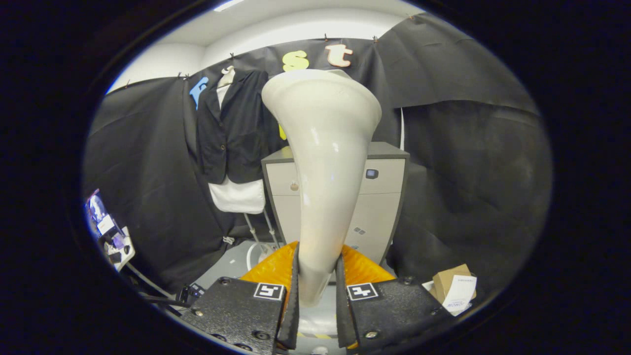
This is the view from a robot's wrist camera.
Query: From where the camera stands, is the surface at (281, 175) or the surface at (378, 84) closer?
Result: the surface at (281, 175)
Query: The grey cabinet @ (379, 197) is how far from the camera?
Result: 60.5 cm
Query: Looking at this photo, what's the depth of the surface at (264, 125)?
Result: 64.5 cm
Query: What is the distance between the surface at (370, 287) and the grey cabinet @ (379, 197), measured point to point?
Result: 58.6 cm
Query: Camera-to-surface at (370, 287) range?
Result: 6.0 cm
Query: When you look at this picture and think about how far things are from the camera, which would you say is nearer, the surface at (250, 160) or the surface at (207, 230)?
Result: the surface at (250, 160)
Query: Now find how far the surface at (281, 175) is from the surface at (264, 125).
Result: 28.5 cm
